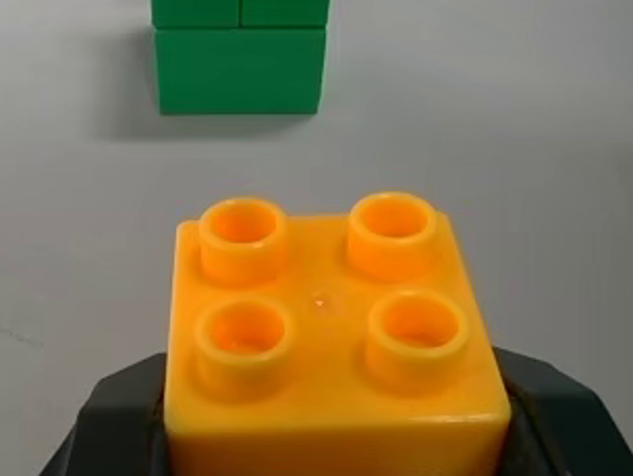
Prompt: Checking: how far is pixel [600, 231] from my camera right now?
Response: 15 cm

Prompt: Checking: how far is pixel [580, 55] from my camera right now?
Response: 18 cm

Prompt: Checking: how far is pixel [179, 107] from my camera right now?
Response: 16 cm

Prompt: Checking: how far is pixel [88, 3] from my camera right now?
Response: 18 cm

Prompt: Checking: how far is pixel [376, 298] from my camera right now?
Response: 8 cm

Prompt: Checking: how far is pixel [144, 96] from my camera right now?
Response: 16 cm

